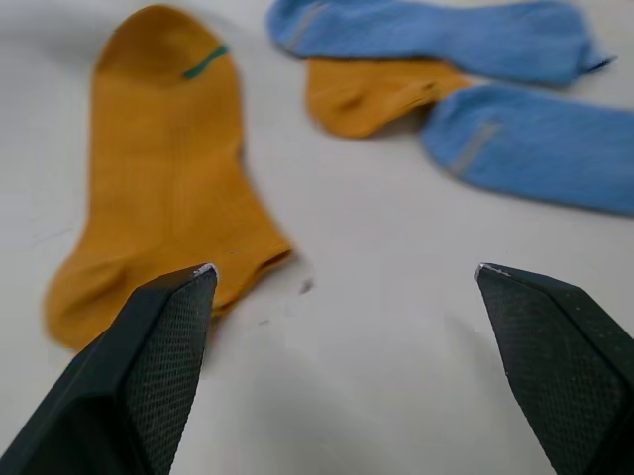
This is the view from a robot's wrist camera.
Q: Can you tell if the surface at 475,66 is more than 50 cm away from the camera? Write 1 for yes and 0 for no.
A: 0
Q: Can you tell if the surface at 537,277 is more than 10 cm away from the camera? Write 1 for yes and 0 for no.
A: 0
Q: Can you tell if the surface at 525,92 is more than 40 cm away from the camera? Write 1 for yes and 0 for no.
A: 0
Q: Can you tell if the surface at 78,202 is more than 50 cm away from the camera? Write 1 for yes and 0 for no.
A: 0
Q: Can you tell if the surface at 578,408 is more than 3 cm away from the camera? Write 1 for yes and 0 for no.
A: 1
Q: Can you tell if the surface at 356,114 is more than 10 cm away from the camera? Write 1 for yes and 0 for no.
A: 1
